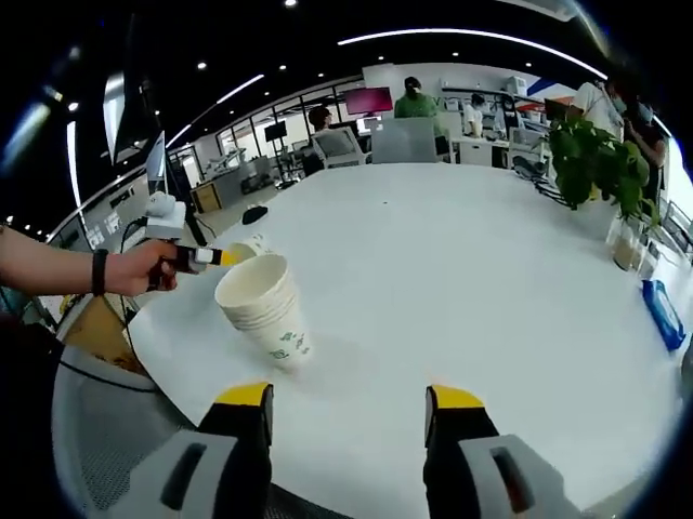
Please compute the straight-line distance between the spot at pixel (197, 276) and the spot at pixel (431, 283). Report lengths in centimeters. Just the number.

50.6

Along the viewing direction, how far away is the spot at pixel (421, 201)? Report lengths in centimeters. Just the number.

54.8

So how far away from us is the spot at pixel (431, 283) in this picture? Report lengths in centimeters. Just the number.

30.5

Depth order question: does the spot at pixel (197, 276) come after the spot at pixel (381, 265) going away from the camera? Answer yes or no.

yes

What depth would a depth sensor at the camera report for the spot at pixel (310, 209)? Report lengths in centimeters. Just the number.

64.2

